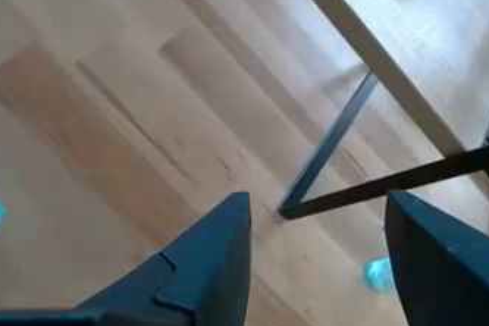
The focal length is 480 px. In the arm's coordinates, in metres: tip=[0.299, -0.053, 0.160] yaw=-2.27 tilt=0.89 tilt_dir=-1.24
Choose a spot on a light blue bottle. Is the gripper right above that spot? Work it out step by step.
Light blue bottle: at (378, 269)
Where the gripper would land: (119, 266)
Gap right in the picture ≈ 0.187 m
Gap up in the picture ≈ 0.009 m
Picture right, in the arm's axes = (cos(yaw), sin(yaw)) = (cos(-2.27), sin(-2.27)) = (-0.644, -0.765)
Picture up, in the arm's axes = (-sin(yaw), cos(yaw)) = (0.765, -0.644)
Move = gap right × picture right + gap up × picture up = 0.187 × (-0.644, -0.765) + 0.009 × (0.765, -0.644) = (-0.114, -0.149) m
Target = tip + move = (0.299, -0.053) + (-0.114, -0.149) = (0.185, -0.202) m
Distance to move = √((-0.114)² + (-0.149)²) = 0.188 m
Lined up (within 0.02 m)? 0.188 ≥ 0.02, so no
